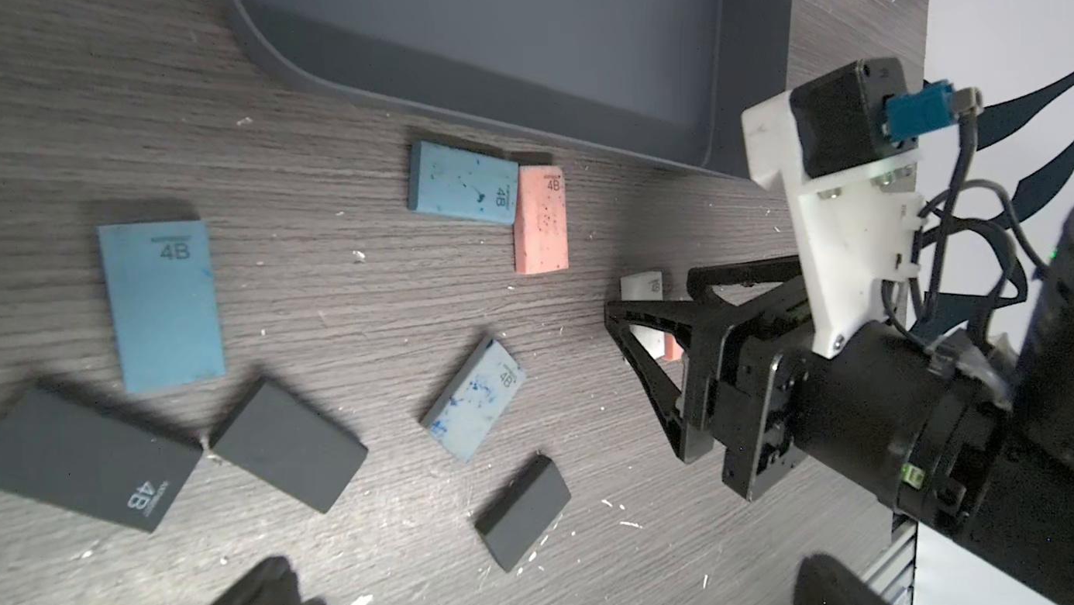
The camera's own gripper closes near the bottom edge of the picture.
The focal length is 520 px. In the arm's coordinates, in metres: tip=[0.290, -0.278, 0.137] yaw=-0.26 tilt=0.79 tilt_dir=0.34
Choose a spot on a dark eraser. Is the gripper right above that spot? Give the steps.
Dark eraser: at (524, 519)
Spot straight below the gripper: (332, 435)
Offset right in the image: about 0.086 m
Offset up in the image: about -0.054 m
Image right, in the arm's axes = (cos(yaw), sin(yaw)) = (cos(-0.26), sin(-0.26)) = (0.966, -0.257)
Image up, in the arm's axes = (-sin(yaw), cos(yaw)) = (0.257, 0.966)
Move = offset right * image right + offset up * image up = 0.086 * (0.966, -0.257) + (-0.054) * (0.257, 0.966) = (0.069, -0.074) m
New position = tip + move = (0.290, -0.278) + (0.069, -0.074) = (0.359, -0.352) m
Length of the move = sqrt(0.069^2 + (-0.074)^2) = 0.101 m
Lined up (within 0.02 m)? 0.101 >= 0.02, so no
